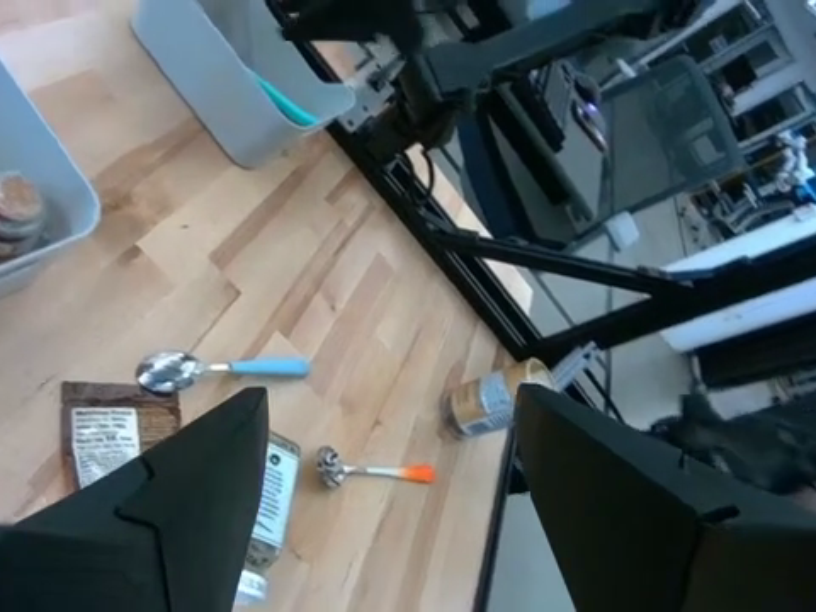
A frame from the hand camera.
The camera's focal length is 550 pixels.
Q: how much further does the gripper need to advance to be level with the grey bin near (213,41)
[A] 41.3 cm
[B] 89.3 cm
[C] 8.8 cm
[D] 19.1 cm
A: A
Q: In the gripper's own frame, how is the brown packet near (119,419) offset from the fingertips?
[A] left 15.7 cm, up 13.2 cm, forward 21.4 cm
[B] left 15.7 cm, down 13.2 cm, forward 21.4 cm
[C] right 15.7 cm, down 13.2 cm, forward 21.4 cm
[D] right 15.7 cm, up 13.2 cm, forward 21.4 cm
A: B
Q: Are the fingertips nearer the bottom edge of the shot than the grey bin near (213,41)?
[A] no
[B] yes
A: B
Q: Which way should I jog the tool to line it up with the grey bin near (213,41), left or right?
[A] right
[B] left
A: B
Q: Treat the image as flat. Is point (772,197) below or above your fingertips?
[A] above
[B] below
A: A
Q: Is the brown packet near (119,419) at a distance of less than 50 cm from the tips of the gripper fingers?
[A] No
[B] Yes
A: B
